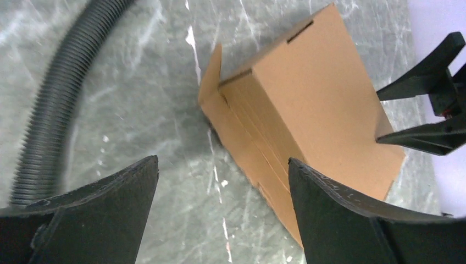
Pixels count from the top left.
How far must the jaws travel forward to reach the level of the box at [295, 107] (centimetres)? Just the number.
9.1

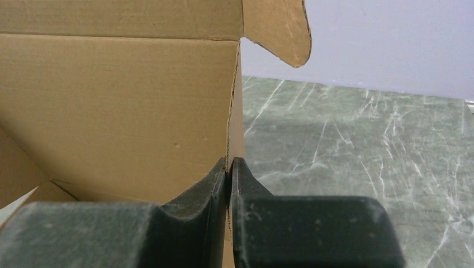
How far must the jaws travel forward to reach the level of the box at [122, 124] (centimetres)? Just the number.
4.4

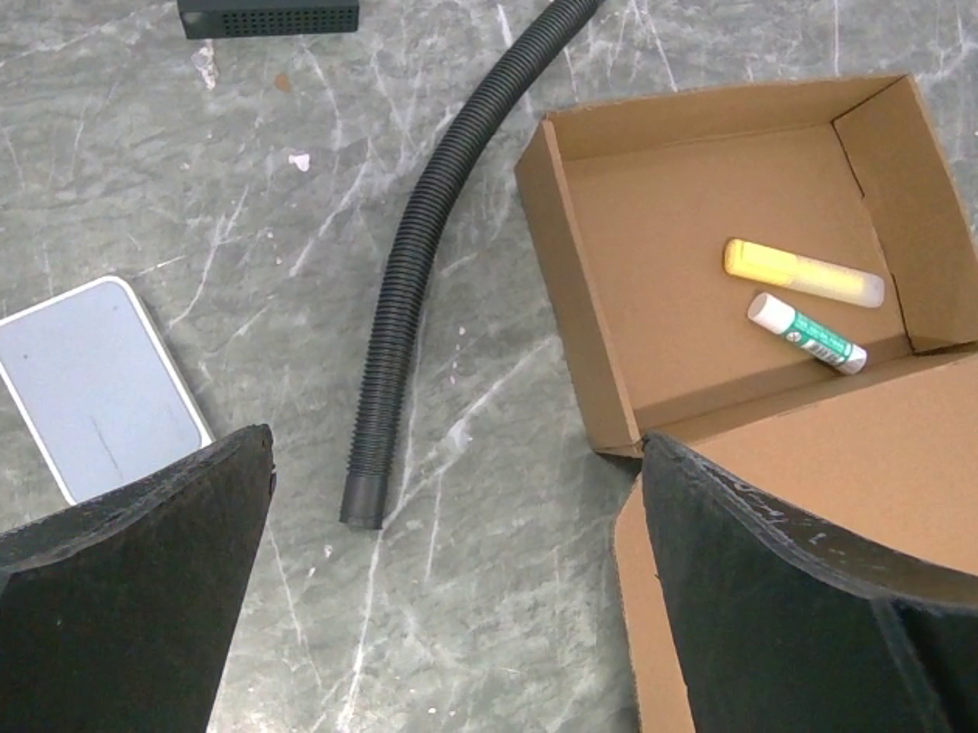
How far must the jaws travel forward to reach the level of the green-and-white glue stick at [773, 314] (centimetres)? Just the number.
21.4

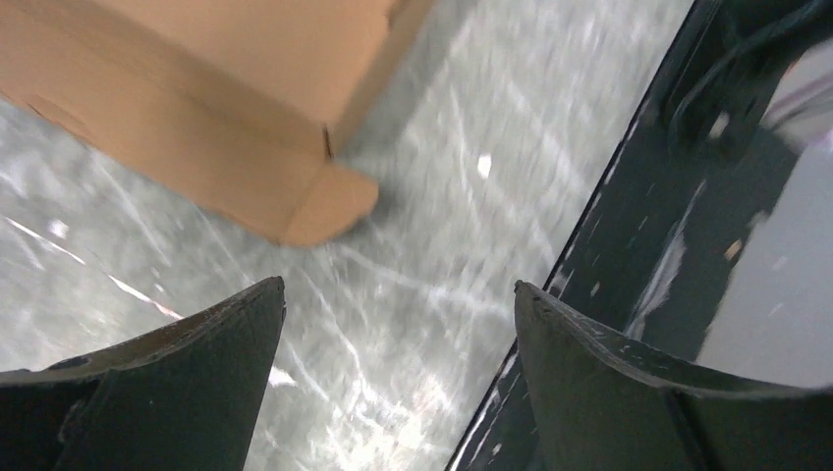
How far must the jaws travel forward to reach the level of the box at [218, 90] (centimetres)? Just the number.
11.0

